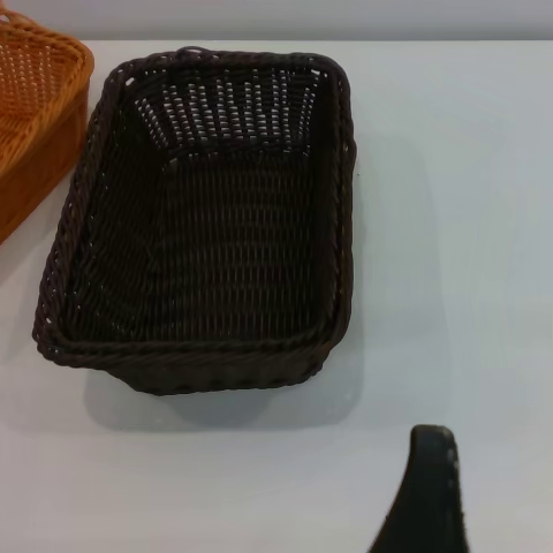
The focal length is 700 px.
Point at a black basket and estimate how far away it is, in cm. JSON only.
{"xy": [202, 220], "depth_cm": 57.8}
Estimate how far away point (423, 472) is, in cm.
10.7
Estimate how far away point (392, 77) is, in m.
0.68
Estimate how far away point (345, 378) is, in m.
0.50
